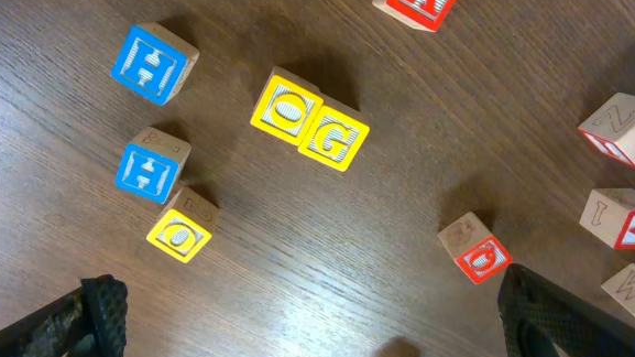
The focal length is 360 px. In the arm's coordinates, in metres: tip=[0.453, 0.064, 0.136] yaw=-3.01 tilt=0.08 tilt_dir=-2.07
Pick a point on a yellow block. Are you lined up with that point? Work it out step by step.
Yellow block: pixel (337, 134)
Spot straight below the gripper: (291, 148)
Gap right in the image ~ 0.025 m
Gap up in the image ~ 0.008 m
Image right, in the arm's axes = (cos(yaw), sin(yaw)) = (cos(-3.01), sin(-3.01)) = (-0.991, -0.131)
Image up, in the arm's axes = (-sin(yaw), cos(yaw)) = (0.131, -0.991)
Move = gap right * image right + gap up * image up = 0.025 * (-0.991, -0.131) + 0.008 * (0.131, -0.991) = (-0.024, -0.011) m
New position = tip + move = (0.453, 0.064) + (-0.024, -0.011) = (0.429, 0.053) m
Length of the move = sqrt((-0.024)**2 + (-0.011)**2) = 0.026 m
Lined up (within 0.02 m)? 0.026 >= 0.02, so no
